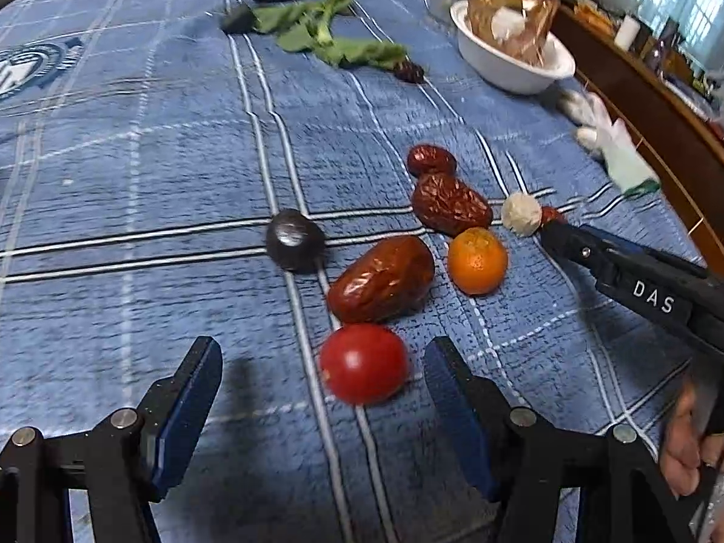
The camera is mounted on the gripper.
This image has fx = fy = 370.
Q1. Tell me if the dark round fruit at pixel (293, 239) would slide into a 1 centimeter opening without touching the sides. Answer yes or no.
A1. no

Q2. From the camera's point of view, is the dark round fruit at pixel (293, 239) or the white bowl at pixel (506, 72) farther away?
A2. the white bowl

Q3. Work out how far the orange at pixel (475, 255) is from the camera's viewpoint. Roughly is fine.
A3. 16 centimeters

